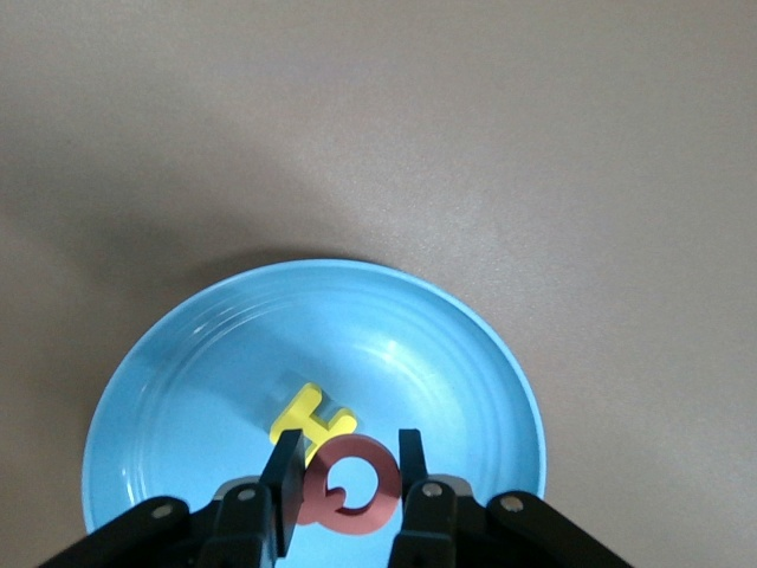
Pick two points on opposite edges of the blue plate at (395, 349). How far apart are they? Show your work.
Actual size ≈ 17.4 cm
Opposite edges: (99, 402), (522, 372)
Size in the image = √((522 − 99)² + (402 − 372)²) = 424 px
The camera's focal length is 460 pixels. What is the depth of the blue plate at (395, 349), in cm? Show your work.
Depth = focal length × actual size / size in the image = 460 × 17.4 / 424 = 18.9 cm
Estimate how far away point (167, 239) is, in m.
0.20
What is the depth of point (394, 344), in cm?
20.8
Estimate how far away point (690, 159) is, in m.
0.22
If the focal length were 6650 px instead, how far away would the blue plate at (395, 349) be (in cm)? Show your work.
Depth = focal length × actual size / size in the image = 6650 × 17.4 / 424 = 272.9 cm
